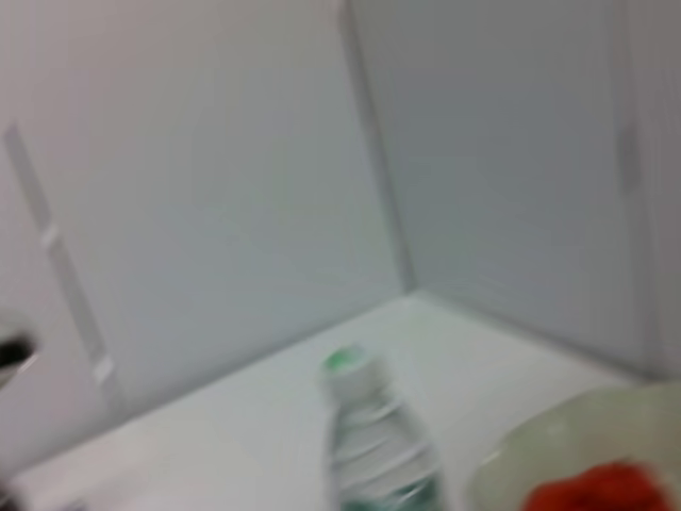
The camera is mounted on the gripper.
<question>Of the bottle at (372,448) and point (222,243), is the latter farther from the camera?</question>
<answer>Yes</answer>
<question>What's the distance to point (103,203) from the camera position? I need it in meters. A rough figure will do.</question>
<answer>0.74 meters or so.</answer>
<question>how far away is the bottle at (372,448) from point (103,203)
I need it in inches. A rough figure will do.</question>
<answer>Looks like 21 inches.</answer>
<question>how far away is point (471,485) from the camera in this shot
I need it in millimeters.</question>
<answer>Roughly 405 millimeters from the viewpoint.</answer>
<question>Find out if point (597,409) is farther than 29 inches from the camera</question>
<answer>No</answer>
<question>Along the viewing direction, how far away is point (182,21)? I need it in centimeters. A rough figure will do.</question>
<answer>The camera is 74 centimeters from point (182,21).</answer>
